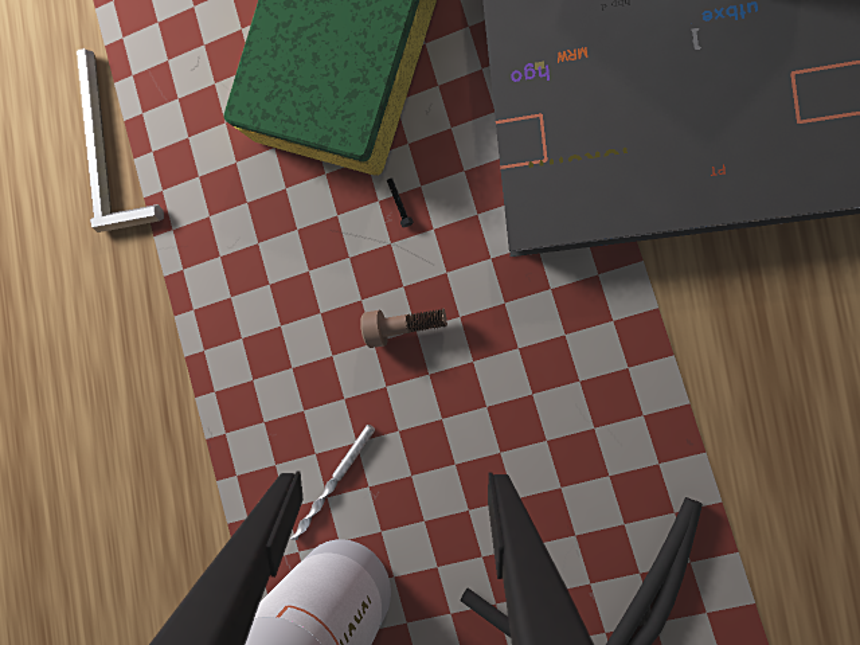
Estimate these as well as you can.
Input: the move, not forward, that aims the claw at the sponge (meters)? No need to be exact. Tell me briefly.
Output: Move 0.03m to the left and 0.09m up.
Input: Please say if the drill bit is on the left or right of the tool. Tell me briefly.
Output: Should be left.
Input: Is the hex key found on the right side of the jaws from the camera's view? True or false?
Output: false
